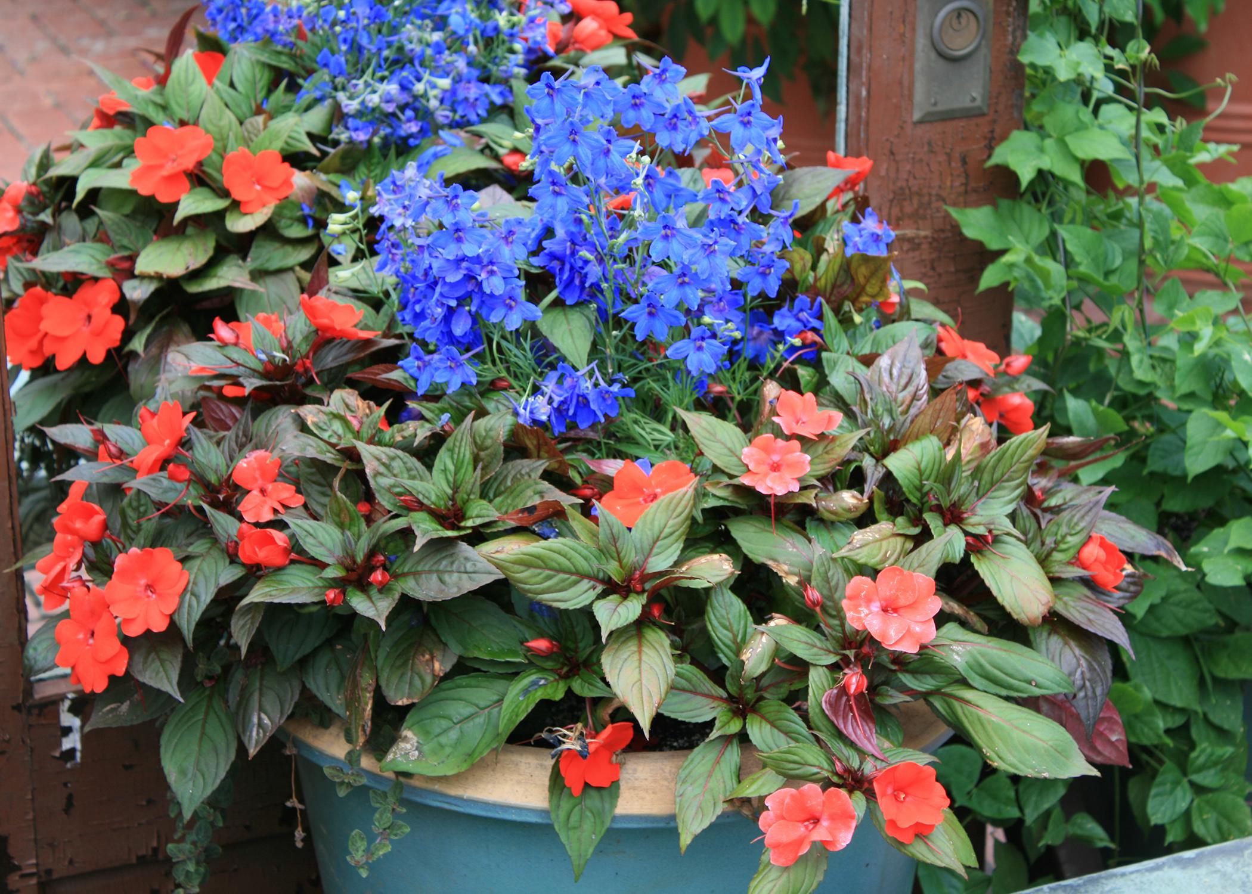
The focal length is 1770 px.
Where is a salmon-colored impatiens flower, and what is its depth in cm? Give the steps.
Position in the image: (90, 641)
Edges: (83, 586), (96, 691)
Size in pixels = sqrt((96 - 83)**2 + (691 - 586)**2) = 106 px
Real size ~ 6.4 cm
Distance = focal length * real size / size in pixels = 1770 * 6.4 / 106 = 106.9 cm
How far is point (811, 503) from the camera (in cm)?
109.7
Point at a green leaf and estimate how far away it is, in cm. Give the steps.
Position in the image: (1010, 734)
Edges: (932, 695), (1094, 774)
Size in pixels = sqrt((1094 - 932)**2 + (774 - 695)**2) = 180 px
Real size ~ 10.5 cm
Distance = focal length * real size / size in pixels = 1770 * 10.5 / 180 = 103.2 cm
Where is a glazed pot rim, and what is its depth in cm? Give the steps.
Position in the image: (533, 766)
Edges: (293, 736), (944, 736)
Size in pixels = 944 - 293 = 651 px
Real size ~ 39.4 cm
Distance = focal length * real size / size in pixels = 1770 * 39.4 / 651 = 107.1 cm
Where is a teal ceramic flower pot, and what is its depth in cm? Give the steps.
Position in the image: (529, 848)
Edges: (308, 818), (914, 868)
Size in pixels = sqrt((914 - 308)**2 + (868 - 818)**2) = 608 px
Real size ~ 37.6 cm
Distance = focal length * real size / size in pixels = 1770 * 37.6 / 608 = 109.5 cm
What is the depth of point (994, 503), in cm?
110.0
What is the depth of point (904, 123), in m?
1.431
